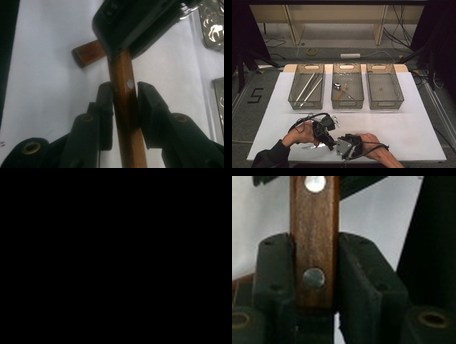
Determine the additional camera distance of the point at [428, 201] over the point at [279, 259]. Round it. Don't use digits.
nine centimetres
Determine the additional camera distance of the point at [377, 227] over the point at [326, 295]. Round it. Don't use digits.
seven centimetres
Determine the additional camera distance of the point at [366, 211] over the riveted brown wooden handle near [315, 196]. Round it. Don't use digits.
seven centimetres
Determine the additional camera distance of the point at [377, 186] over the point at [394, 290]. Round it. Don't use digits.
nine centimetres
